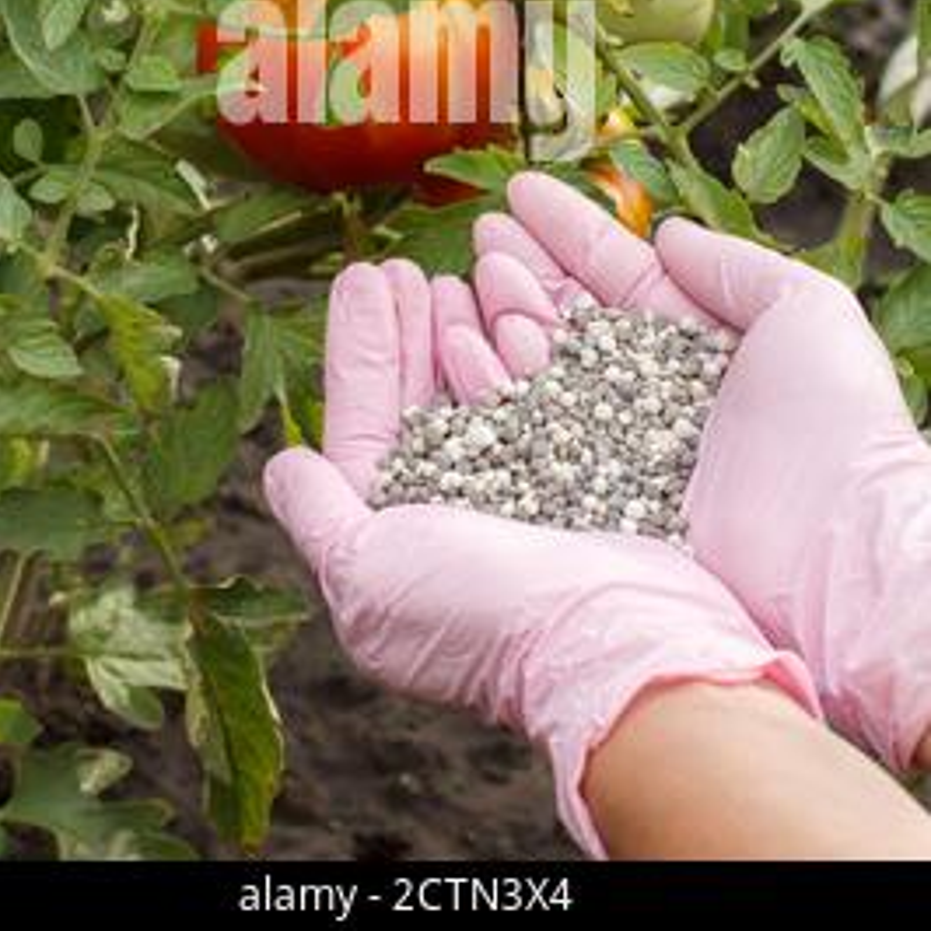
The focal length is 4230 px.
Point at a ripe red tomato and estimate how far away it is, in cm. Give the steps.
Position in the image: (365, 68)
Opposite edges: (201, 54), (512, 82)
Span in the image = sqrt((512 - 201)^2 + (82 - 54)^2) = 312 px
True span ≈ 9.5 cm
Distance = focal length * true span / span in the image = 4230 * 9.5 / 312 = 128.8 cm
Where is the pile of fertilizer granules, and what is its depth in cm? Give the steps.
Position in the image: (575, 432)
Opposite edges: (372, 498), (729, 362)
Span in the image = sqrt((729 - 372)^2 + (498 - 362)^2) = 382 px
True span ≈ 11.4 cm
Distance = focal length * true span / span in the image = 4230 * 11.4 / 382 = 126.2 cm
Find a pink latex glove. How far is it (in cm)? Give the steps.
Position in the image: (491, 572)
Opposite edges: (330, 306), (813, 712)
Span in the image = sqrt((813 - 330)^2 + (712 - 306)^2) = 631 px
True span ≈ 17.9 cm
Distance = focal length * true span / span in the image = 4230 * 17.9 / 631 = 120.0 cm
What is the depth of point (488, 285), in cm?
127.7
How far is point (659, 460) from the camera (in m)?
1.26
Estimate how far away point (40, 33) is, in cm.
122.4
